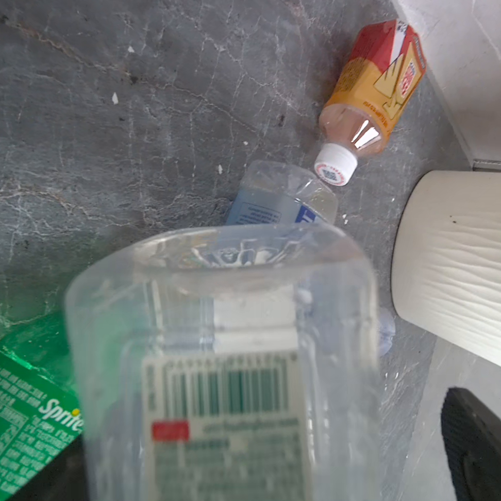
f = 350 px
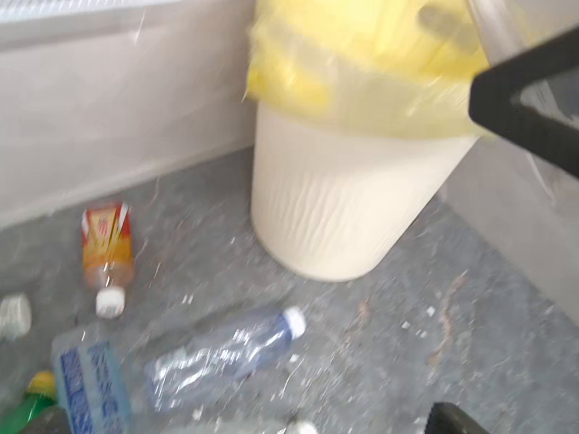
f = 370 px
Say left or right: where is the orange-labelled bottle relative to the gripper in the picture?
left
